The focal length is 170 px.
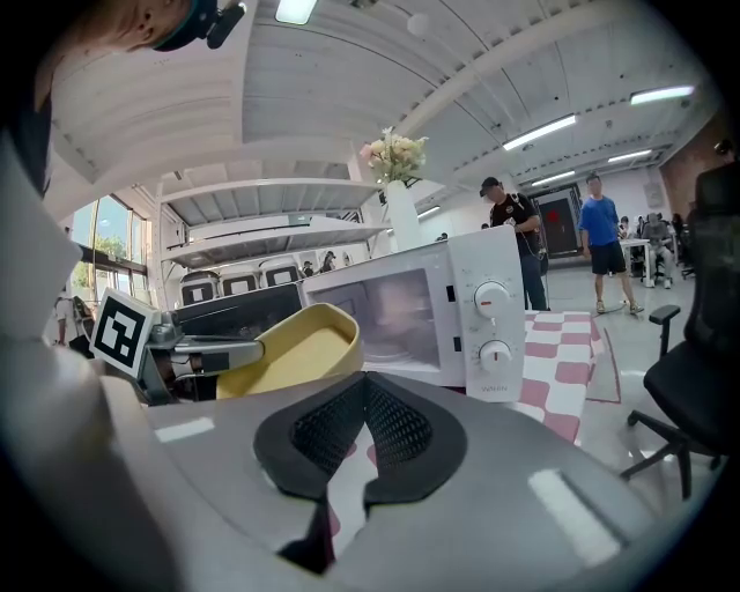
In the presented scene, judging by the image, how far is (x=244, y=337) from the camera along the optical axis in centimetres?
30.1

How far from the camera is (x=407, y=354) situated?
0.338 metres

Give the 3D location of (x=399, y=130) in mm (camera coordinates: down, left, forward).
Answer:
(-2116, -402, 1796)

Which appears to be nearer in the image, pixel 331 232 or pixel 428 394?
pixel 428 394

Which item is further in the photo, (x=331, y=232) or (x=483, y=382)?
(x=331, y=232)

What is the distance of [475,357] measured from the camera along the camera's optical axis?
0.200 metres

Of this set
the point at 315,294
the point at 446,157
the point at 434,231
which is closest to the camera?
the point at 315,294

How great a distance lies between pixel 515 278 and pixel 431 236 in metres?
4.751

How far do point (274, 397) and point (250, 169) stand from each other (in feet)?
11.242

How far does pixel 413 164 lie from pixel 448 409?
1.682 ft

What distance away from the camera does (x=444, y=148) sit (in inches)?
90.69

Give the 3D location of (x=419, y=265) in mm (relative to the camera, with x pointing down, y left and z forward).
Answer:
(-38, -73, 248)

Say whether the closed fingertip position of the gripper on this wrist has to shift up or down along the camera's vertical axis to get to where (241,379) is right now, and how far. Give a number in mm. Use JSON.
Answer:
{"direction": "down", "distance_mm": 51}

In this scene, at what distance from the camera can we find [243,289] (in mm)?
1064

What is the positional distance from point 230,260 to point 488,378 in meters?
1.867

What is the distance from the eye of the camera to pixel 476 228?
3586 mm

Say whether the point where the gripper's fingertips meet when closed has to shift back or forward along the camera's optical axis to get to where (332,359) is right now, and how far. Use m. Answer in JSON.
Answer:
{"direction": "forward", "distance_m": 0.087}

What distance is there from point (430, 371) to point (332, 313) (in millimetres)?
192

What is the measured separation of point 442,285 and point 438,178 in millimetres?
3783

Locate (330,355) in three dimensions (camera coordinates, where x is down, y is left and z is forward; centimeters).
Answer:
(7.7, 4.6, 19.8)

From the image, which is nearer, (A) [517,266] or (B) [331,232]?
(A) [517,266]

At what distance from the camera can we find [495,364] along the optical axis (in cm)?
17.3

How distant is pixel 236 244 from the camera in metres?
1.000

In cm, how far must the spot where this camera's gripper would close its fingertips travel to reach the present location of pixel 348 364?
5.4

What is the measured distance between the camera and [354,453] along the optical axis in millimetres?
186

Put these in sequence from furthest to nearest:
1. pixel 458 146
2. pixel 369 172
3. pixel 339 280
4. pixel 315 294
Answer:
1. pixel 458 146
2. pixel 369 172
3. pixel 315 294
4. pixel 339 280

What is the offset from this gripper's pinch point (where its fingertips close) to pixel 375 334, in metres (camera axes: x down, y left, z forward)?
(0.084, -0.027, 0.428)
